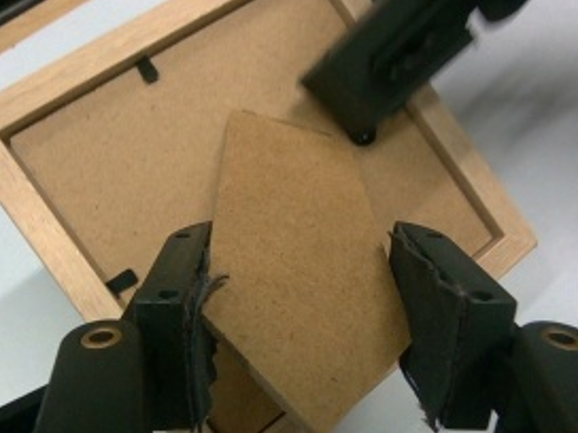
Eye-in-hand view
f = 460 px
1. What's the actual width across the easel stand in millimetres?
37
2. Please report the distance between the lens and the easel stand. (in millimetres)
89
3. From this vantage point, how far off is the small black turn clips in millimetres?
106
